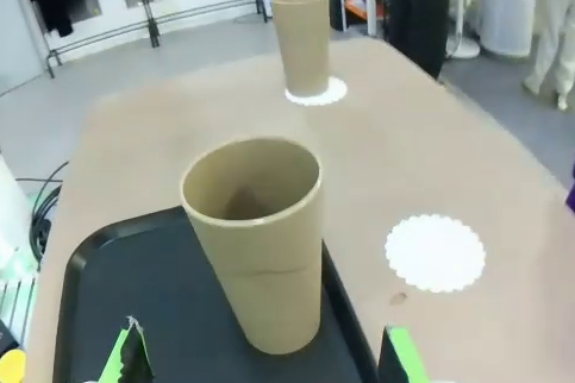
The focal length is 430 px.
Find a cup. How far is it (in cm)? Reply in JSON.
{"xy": [251, 194], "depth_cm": 29.7}
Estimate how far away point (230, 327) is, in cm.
35.4
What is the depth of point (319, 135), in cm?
55.5
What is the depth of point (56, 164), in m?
2.292
